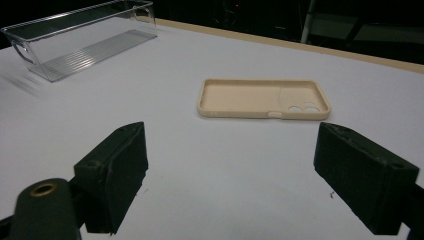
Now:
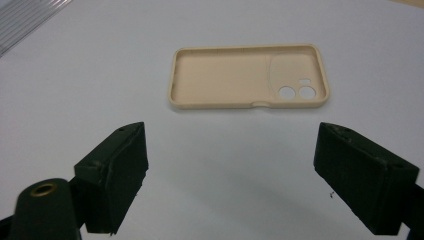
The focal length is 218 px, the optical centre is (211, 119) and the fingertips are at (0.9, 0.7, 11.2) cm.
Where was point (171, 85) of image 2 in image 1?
[200, 101]
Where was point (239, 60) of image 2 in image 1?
[255, 89]
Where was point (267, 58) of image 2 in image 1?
[277, 89]
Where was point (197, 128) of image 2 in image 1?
[220, 129]
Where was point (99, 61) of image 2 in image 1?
[140, 85]
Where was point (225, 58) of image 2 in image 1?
[244, 87]
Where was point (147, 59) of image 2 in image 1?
[180, 85]
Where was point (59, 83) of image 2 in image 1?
[104, 97]
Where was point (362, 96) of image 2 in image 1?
[358, 114]
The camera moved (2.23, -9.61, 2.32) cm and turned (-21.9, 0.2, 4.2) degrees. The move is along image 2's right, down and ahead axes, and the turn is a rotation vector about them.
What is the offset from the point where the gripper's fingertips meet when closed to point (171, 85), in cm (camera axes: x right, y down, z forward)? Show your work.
Same point in image 1: (200, 101)
Lens distortion: small
With the camera's turn undone = (200, 101) rotated by (21.9, -0.2, -4.2) degrees = (193, 11)
Shift in y = 11 - 85 = -74 px
Pixels from centre = 11 - 119 = -108 px
Depth = (focal length * move down - pixels from centre * move ahead) / shift = (218 * (-9.61) - (-108) * 2.32) / (-74) = (-2094.98 - (-250.56)) / (-74) = -1844.42 / (-74) = 24.9 cm
Right of the camera = (x - centre x) * depth / focal length = (171 - 211) * 24.9 / 218 = -4.6 cm
Down from the camera = (y - centre y) * depth / focal length = (85 - 119) * 24.9 / 218 = -3.9 cm
From the fingertips = (right, down, depth) - fingertips = (-4.6, -3.9, 24.9) - (0.9, 0.7, 11.2) = (-5.5, -4.6, 13.7) cm
Between the fingers? no
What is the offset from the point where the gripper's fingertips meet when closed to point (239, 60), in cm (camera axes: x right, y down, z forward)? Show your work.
Same point in image 1: (255, 89)
Lens distortion: small
With the camera's turn undone = (255, 89) rotated by (21.9, -0.2, -4.2) degrees = (254, -9)
Shift in y = -9 - 60 = -69 px
Pixels from centre = -9 - 119 = -128 px
Depth = (focal length * move down - pixels from centre * move ahead) / shift = (218 * (-9.61) - (-128) * 2.32) / (-69) = (-2094.98 - (-296.96)) / (-69) = -1798.02 / (-69) = 26.1 cm
Right of the camera = (x - centre x) * depth / focal length = (239 - 211) * 26.1 / 218 = 3.4 cm
Down from the camera = (y - centre y) * depth / focal length = (60 - 119) * 26.1 / 218 = -7.1 cm
From the fingertips = (right, down, depth) - fingertips = (3.4, -7.1, 26.1) - (0.9, 0.7, 11.2) = (2.5, -7.8, 14.9) cm
Between the fingers? no
